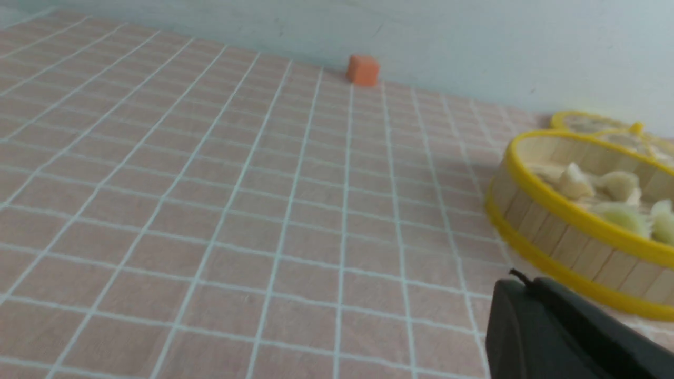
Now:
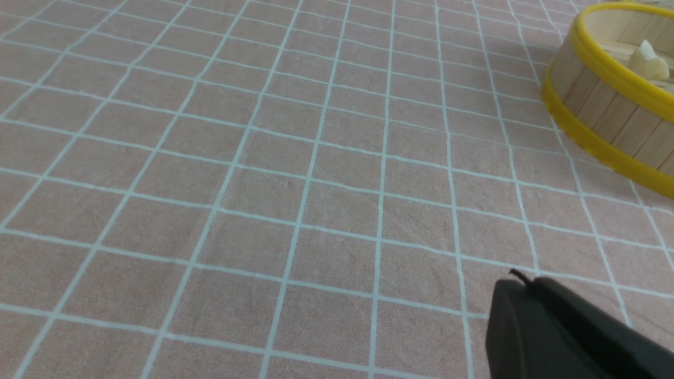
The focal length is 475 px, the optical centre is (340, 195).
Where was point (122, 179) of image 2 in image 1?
[83, 298]
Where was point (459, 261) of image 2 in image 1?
[415, 374]
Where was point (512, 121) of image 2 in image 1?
[459, 234]
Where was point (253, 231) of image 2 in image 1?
[212, 349]
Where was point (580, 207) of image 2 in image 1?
hidden
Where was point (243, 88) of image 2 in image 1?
[208, 205]
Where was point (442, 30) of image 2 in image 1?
[394, 150]
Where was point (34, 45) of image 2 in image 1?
[5, 164]
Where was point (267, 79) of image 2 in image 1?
[231, 196]
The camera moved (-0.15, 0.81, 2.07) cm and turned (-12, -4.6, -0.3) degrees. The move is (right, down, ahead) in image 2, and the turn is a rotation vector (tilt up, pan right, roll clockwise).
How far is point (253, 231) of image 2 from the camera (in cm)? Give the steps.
In image 1: (212, 349)
Lens distortion: small
With the camera's turn undone = (212, 349) rotated by (12, 4.6, 0.3) degrees = (256, 242)
Parallax in y = 242 − 231 = 11 px
Pixels from centre = 242 − 195 = 47 px
Depth = (focal length × move down − pixels from centre × move ahead) ÷ parallax = (475 × 0.81 − 47 × 2.07) ÷ 11 = (384.75 − 97.29) ÷ 11 = 287.46 ÷ 11 = 26.1 cm
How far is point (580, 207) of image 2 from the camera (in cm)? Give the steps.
In image 1: hidden, so can't triangulate
Depth by eye ≈ 33.6 cm
